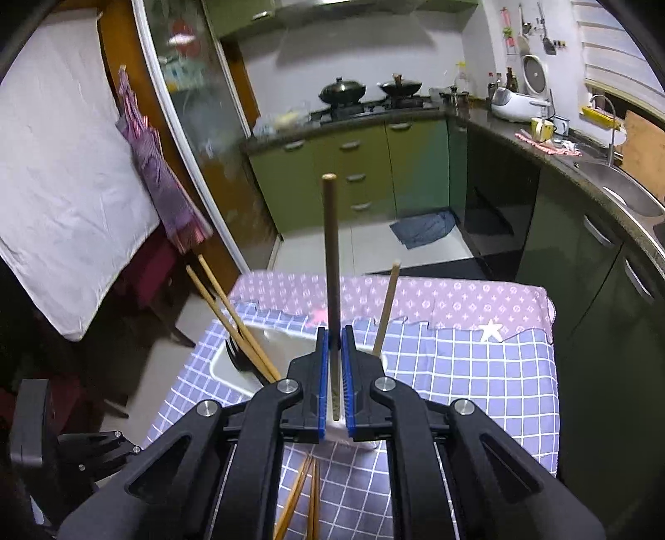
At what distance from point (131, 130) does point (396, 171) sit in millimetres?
1539

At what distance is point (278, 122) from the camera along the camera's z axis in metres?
1.511

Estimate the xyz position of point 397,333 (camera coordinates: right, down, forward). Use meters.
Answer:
(0.100, 0.087, 0.361)

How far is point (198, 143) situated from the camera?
3.312 ft

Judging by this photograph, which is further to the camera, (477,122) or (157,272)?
(157,272)

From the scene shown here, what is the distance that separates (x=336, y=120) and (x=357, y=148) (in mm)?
228

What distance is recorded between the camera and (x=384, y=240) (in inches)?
67.49

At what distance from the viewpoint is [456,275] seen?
134.1cm

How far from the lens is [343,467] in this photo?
238 mm

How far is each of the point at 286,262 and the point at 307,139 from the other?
33.06 inches

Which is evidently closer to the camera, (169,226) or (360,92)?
(169,226)

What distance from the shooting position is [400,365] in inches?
12.75

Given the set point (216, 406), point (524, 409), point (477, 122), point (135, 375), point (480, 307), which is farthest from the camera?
point (135, 375)

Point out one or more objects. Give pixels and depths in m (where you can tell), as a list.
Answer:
- dark chopstick [331,249]: 0.097 m
- tan chopstick [386,308]

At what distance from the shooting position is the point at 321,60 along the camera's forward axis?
1.412 metres

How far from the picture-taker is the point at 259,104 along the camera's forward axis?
65.01 inches

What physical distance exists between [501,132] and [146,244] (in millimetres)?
1763

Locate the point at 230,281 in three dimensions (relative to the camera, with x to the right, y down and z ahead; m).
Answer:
(-0.608, 0.043, 1.494)
